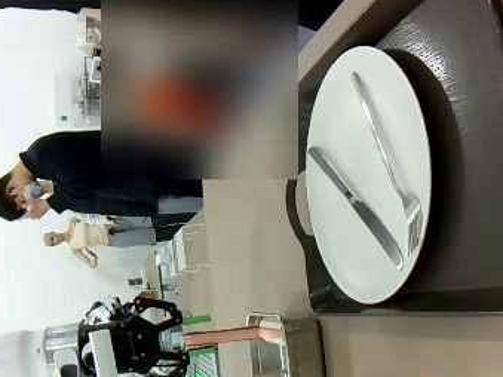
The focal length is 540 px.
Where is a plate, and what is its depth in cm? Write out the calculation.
Location: (356, 260)
Edge pixels: (368, 46), (368, 303)
Span in the image = 303 - 46 = 257 px
Real span ≈ 25.6 cm
Distance = focal length · real span / span in the image = 540 · 25.6 / 257 = 53.8 cm
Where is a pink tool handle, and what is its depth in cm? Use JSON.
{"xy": [233, 334], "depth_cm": 75.0}
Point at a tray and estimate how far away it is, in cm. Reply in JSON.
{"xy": [435, 20], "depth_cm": 41.8}
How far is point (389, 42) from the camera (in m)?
0.49
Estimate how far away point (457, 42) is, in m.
0.40
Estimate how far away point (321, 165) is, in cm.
62.0
